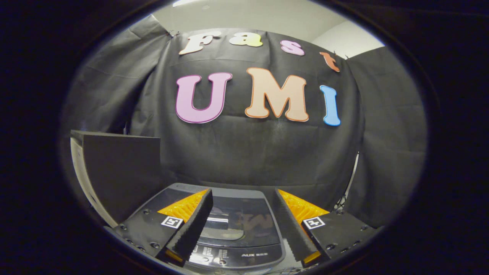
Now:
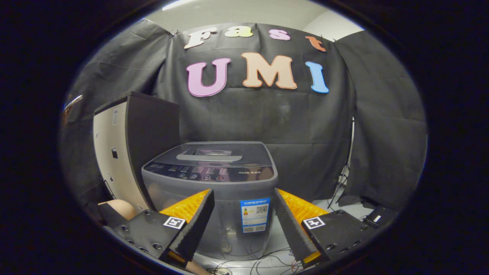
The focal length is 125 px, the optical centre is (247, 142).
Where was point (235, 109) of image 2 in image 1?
[231, 143]
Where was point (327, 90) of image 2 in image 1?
[339, 122]
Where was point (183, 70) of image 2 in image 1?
[173, 82]
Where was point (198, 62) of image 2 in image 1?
[192, 74]
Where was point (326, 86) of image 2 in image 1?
[338, 116]
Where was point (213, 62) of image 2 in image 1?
[210, 76]
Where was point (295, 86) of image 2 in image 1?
[306, 118]
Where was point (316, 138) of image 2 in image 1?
[320, 178]
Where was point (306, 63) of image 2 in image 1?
[320, 87]
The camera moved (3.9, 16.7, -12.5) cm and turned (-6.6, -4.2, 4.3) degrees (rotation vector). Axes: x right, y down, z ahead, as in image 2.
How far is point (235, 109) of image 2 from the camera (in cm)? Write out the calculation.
Same point in image 1: (231, 143)
Lens distortion: too large to triangulate
Depth: about 70.0 cm
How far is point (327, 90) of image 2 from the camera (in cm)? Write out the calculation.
Same point in image 1: (339, 122)
Lens distortion: too large to triangulate
Depth: about 68.7 cm
